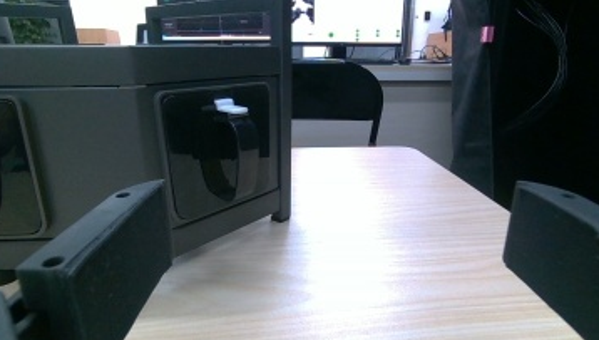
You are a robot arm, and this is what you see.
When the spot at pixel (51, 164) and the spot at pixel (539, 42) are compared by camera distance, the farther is the spot at pixel (539, 42).
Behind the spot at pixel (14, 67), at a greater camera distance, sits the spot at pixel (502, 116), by 116.6 cm.
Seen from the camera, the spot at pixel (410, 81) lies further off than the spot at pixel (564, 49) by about 49.5 cm.
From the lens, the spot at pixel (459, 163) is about 122.3 cm away.
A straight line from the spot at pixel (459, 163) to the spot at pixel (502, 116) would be 25.0 cm long.
